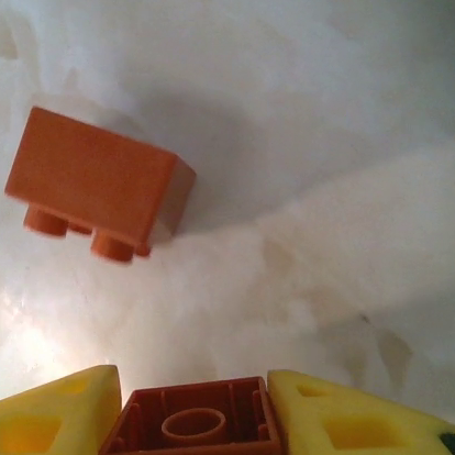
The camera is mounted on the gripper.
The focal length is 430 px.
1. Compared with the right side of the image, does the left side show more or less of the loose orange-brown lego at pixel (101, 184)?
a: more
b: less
a
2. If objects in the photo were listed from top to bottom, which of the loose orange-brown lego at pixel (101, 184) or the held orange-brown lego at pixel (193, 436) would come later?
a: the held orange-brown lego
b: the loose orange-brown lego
a
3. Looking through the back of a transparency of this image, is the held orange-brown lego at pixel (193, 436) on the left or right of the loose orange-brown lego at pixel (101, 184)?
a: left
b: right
a
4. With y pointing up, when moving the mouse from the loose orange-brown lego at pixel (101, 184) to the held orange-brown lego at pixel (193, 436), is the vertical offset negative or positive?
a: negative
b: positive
a
